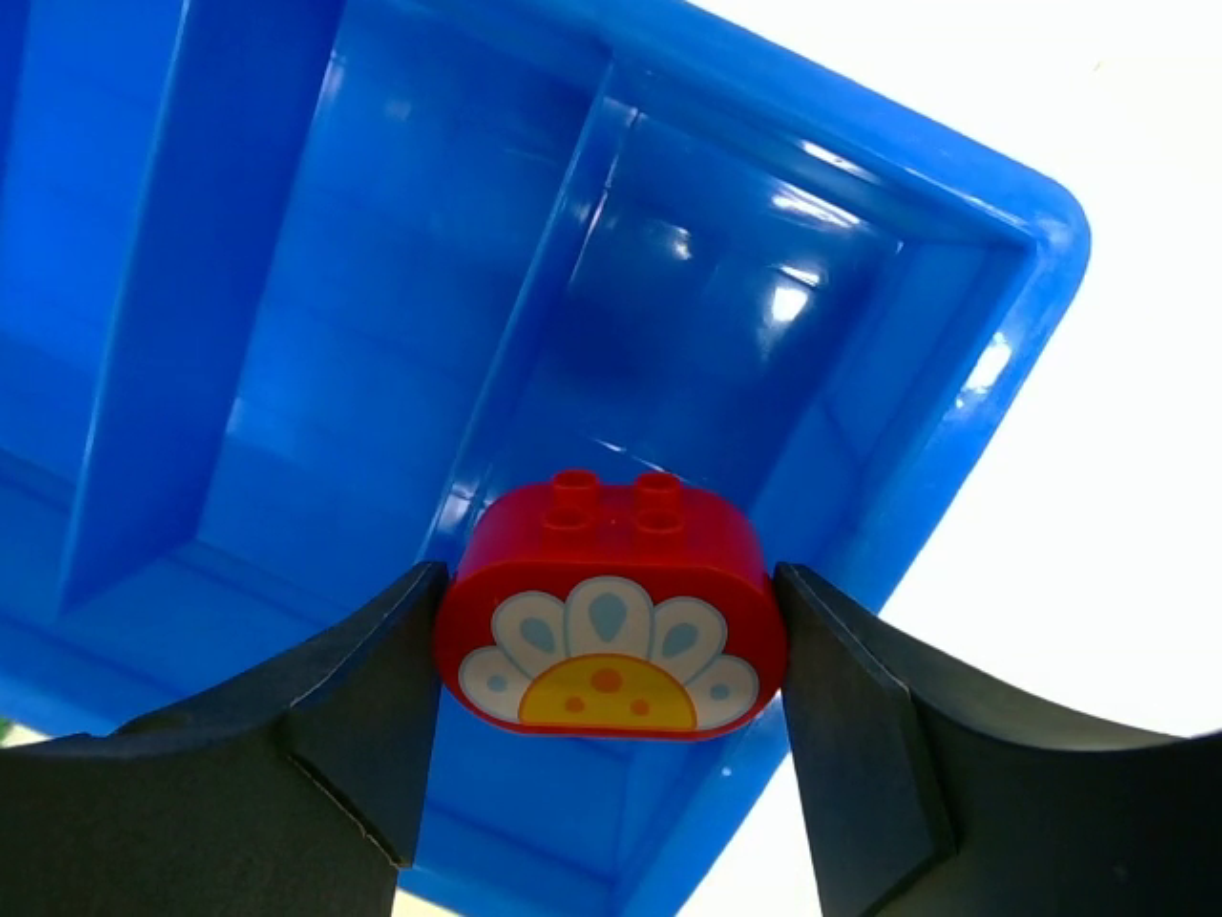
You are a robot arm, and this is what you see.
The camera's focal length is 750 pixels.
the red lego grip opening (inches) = 2.2
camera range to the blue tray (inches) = 8.2
